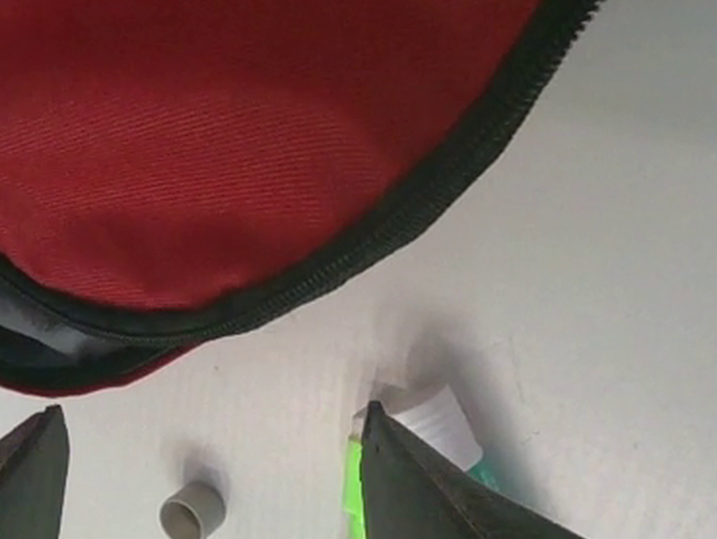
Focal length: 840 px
### Say the depth of the spot at pixel (372, 125). Report lengths in millimeters. Format: JSON
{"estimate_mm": 175}

### I want to know how far the spot at pixel (630, 359) is from the camera. Report lengths in millimeters. Format: JSON
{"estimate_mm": 209}

### The spot at pixel (443, 100) is how far from the camera (millimeters)? Format: JSON
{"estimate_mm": 177}

### Not the pixel distance, the real one: how far is the spot at pixel (372, 125) from the spot at pixel (630, 306) (millimeters)? Format: JSON
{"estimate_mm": 77}

### Tell me how far into the scene the spot at pixel (445, 436) sits, measured from the camera. Report lengths in millimeters. Format: JSON
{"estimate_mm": 216}

### What is the direct line distance between the spot at pixel (445, 436) and the spot at pixel (443, 100) (millimeters)? Format: JSON
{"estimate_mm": 86}

### Which is nearest the camera out of the spot at pixel (428, 462) and the spot at pixel (630, 306)? Format: JSON
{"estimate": "spot at pixel (428, 462)"}

### What's the range from the camera to the spot at pixel (107, 263) (millimeters)? Format: JSON
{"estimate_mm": 202}

